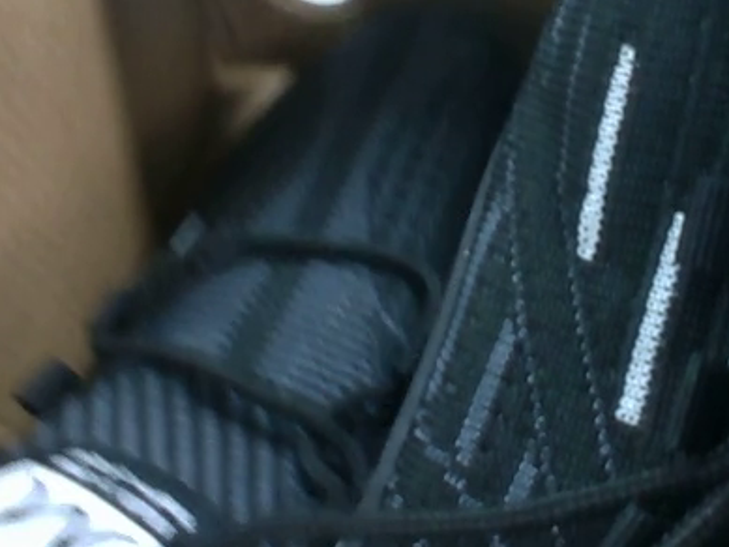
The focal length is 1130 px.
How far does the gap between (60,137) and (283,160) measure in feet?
0.177

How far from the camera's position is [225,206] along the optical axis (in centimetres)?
27.9

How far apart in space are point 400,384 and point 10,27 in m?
0.105

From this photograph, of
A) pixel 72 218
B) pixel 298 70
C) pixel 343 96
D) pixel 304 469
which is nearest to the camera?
pixel 304 469

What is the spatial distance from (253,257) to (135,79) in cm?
6.4

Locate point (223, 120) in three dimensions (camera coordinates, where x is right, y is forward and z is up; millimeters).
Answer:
(-41, 337, 45)

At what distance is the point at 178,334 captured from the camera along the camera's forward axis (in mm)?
237

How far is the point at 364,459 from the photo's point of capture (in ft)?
0.698

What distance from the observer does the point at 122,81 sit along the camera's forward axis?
0.281 metres

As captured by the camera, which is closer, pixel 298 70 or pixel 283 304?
pixel 283 304

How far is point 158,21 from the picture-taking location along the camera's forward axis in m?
0.295

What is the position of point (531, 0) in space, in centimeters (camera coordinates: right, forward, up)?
(4.2, 28.7, 6.9)

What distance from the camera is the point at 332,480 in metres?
0.208

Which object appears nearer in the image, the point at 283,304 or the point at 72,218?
the point at 283,304

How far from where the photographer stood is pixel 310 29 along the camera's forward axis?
318 mm

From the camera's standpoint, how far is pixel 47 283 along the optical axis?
25.5 centimetres

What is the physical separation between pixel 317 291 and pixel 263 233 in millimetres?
24

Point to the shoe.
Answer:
(630, 261)
